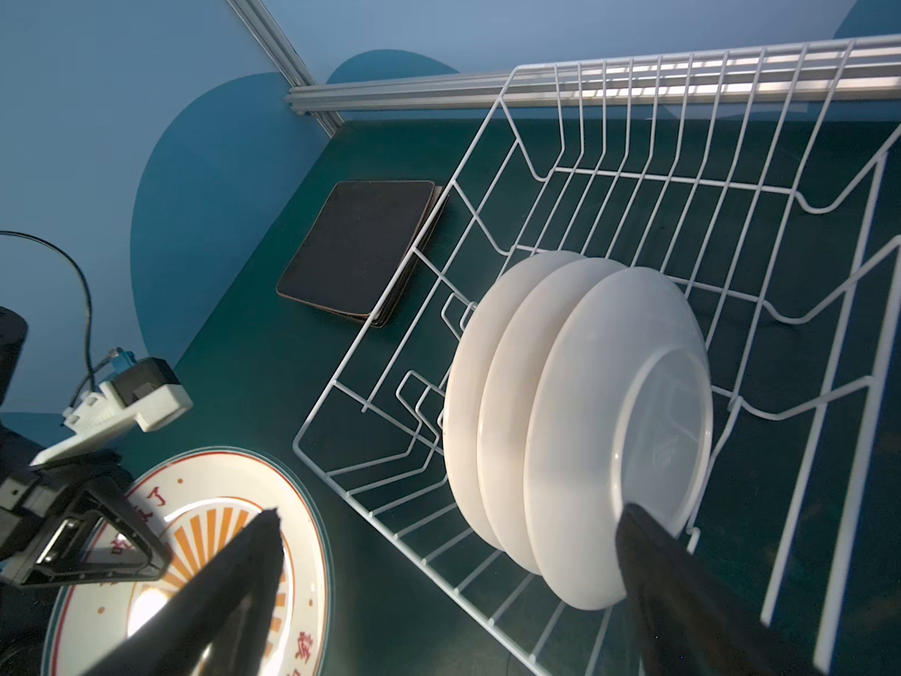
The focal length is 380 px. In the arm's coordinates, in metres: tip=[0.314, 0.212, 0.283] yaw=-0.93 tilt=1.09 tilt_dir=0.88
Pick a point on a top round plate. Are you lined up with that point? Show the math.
Top round plate: pixel (619, 428)
Going straight down, the gripper lands at: (536, 547)
Offset right in the image: about 0.051 m
Offset up in the image: about 0.050 m
Image right, in the arm's axes = (cos(yaw), sin(yaw)) = (cos(-0.93), sin(-0.93)) = (0.598, -0.802)
Image up, in the arm's axes = (-sin(yaw), cos(yaw)) = (0.802, 0.598)
Move = offset right * image right + offset up * image up = 0.051 * (0.598, -0.802) + 0.050 * (0.802, 0.598) = (0.071, -0.011) m
Goal = tip + move = (0.314, 0.212) + (0.071, -0.011) = (0.385, 0.201) m
Length of the move = sqrt(0.071^2 + (-0.011)^2) = 0.072 m
Lined up (within 0.02 m)? 0.072 >= 0.02, so no
